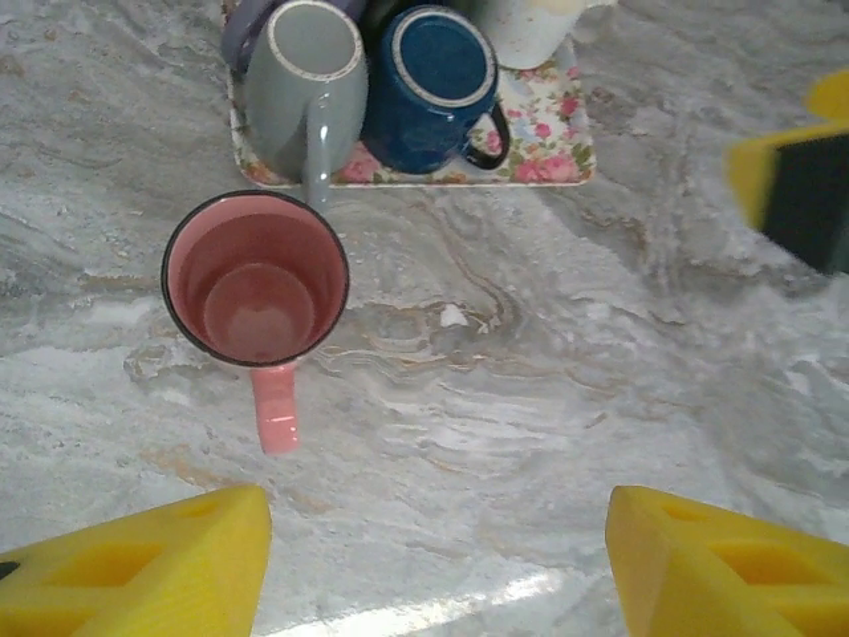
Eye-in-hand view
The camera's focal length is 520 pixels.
If a robot misplaced the dark blue mug located at 433,80 onto the pink ceramic mug located at 255,279's location, which direction in the image fixes it, right or left?
=> right
If you cropped inward from the left edge of this photo, which would be cut off first, the pink ceramic mug located at 255,279 or the dark blue mug located at 433,80?
=> the pink ceramic mug
Does dragging the floral rectangular tray located at 557,159 rightward take it away from the middle of the image?
=> yes
